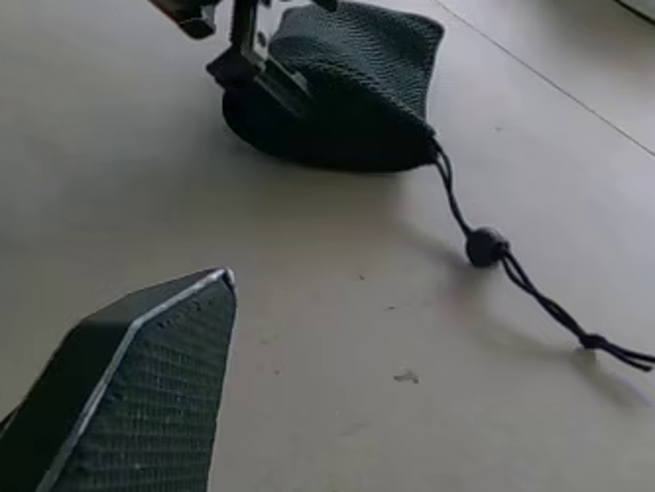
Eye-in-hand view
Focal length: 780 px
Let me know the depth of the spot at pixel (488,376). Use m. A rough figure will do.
0.26
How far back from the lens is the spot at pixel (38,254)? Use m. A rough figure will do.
0.29
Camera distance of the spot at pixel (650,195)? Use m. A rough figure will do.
0.36
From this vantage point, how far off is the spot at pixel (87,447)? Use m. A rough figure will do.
0.07
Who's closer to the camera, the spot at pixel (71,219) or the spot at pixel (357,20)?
spot at pixel (71,219)
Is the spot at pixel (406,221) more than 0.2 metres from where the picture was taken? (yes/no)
yes
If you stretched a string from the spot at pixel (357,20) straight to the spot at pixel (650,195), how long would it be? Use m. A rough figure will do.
0.17
